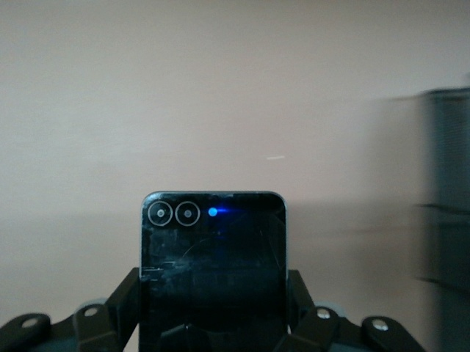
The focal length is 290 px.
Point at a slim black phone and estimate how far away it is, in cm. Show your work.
Pixel: (214, 271)
Opposite edges: (140, 271), (287, 271)
Apparent size = 287 − 140 = 147 px
True size ≈ 7.6 cm
Depth = focal length × true size ÷ apparent size = 290 × 7.6 ÷ 147 = 15.0 cm
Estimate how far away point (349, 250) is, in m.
0.327
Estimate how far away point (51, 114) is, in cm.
30.3
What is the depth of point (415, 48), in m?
0.332
